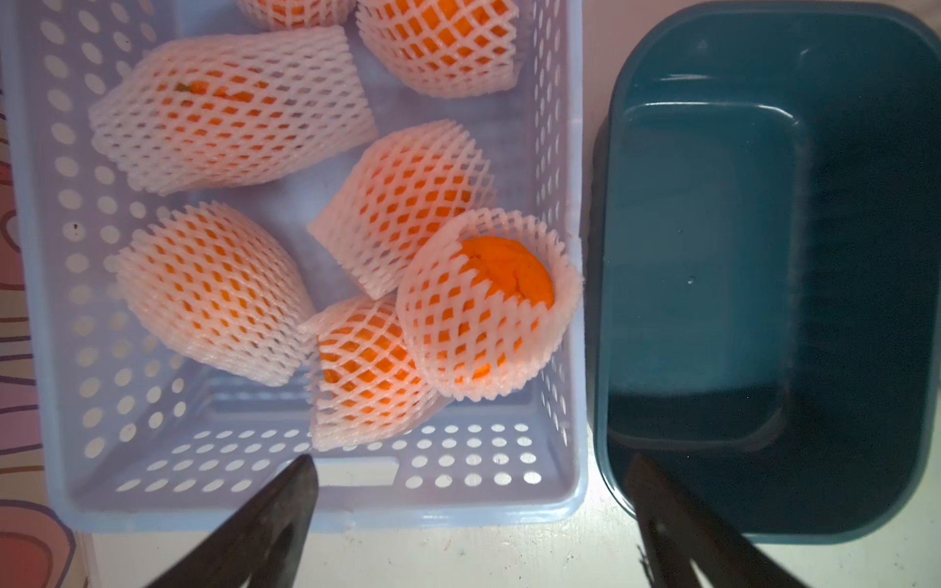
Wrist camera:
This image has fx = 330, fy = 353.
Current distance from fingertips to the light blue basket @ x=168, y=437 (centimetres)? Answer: 22.0 centimetres in a straight line.
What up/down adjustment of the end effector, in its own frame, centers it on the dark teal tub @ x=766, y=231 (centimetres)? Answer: You'd move 2.2 centimetres up.
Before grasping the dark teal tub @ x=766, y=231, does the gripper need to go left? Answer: nope
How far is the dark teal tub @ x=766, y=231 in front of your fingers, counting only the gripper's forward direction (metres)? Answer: Roughly 0.146 metres ahead of the tips.
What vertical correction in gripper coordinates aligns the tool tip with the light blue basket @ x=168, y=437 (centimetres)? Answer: Shift 8.1 centimetres down.
